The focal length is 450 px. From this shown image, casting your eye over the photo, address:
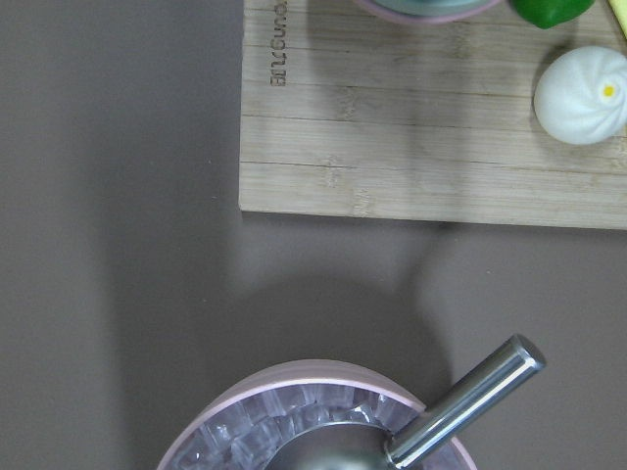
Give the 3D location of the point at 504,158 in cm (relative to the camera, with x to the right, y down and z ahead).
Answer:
(13.0, -5.2, 31.0)

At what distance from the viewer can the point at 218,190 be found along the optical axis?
0.327 metres

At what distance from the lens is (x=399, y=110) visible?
30.5cm

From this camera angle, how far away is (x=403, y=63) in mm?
301

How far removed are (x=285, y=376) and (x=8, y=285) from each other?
0.754 feet

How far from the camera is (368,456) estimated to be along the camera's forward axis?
0.806 ft

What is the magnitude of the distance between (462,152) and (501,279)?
0.101 m

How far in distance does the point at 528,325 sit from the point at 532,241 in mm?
65

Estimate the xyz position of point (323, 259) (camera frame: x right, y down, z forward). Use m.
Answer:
(0.007, 0.020, 0.334)

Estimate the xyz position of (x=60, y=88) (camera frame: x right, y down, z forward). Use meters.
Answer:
(-0.178, -0.102, 0.316)

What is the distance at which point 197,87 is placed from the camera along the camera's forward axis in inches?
12.46

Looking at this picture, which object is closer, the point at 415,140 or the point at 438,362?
the point at 415,140

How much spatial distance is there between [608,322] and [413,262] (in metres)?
0.157

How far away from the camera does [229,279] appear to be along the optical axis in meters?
0.336

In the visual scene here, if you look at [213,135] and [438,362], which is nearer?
[213,135]

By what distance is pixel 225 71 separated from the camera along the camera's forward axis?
1.033 feet

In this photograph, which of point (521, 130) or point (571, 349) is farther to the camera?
point (571, 349)

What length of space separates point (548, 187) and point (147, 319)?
0.999ft

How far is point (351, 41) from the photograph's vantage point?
11.76 inches

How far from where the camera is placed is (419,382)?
1.143 feet

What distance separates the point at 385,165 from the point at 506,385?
0.158m
